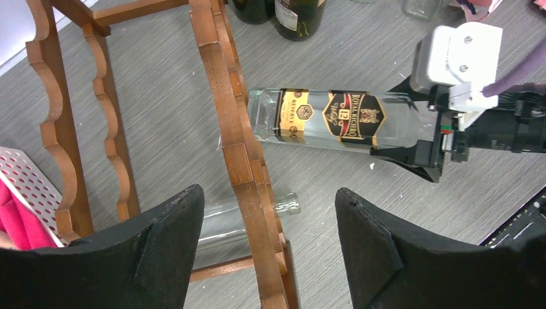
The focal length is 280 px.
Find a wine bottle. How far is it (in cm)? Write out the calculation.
Pixel: (334, 119)
Edges: (340, 149), (342, 91)
Apparent size = √((342 − 340)² + (149 − 91)²) = 58 px
Actual size ≈ 6.9 cm
Depth = focal length × actual size / apparent size = 280 × 6.9 / 58 = 33.3 cm
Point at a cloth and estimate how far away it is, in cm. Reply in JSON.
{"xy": [21, 225], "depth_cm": 34.6}
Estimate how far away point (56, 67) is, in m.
0.309
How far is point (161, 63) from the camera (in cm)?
45.7
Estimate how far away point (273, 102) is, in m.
0.350
